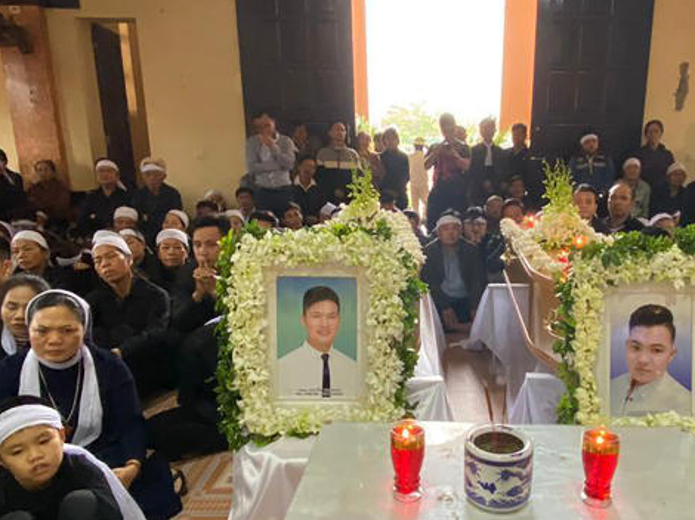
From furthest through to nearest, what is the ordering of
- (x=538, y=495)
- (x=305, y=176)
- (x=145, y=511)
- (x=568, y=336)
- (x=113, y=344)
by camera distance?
(x=305, y=176), (x=113, y=344), (x=145, y=511), (x=568, y=336), (x=538, y=495)

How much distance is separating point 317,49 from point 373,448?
763cm

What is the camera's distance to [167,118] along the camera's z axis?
31.4 feet

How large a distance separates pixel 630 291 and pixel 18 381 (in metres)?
2.78

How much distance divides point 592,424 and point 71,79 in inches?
360

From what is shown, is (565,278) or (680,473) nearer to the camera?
(680,473)

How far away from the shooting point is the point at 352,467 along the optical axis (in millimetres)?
2092

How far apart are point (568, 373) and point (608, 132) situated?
7093 millimetres

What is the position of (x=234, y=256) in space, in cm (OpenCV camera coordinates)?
(-45, -1, 279)

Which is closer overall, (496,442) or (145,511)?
(496,442)

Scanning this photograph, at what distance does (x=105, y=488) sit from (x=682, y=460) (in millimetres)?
2298

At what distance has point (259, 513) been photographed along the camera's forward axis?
8.59 ft

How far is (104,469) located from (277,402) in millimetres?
814

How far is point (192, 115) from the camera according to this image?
9499 mm

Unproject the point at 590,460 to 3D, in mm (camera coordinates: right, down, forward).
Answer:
(717, 589, 1809)

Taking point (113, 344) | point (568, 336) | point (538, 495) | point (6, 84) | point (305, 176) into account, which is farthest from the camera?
point (6, 84)

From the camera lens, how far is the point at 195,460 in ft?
13.6

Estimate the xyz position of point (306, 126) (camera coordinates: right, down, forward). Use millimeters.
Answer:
(-481, -1772, 9094)

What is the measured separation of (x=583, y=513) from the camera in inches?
69.6

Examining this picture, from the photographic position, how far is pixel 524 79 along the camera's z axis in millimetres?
12683

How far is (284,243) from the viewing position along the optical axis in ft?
8.96

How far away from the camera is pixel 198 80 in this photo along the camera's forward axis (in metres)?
9.38

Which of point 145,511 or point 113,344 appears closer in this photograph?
point 145,511
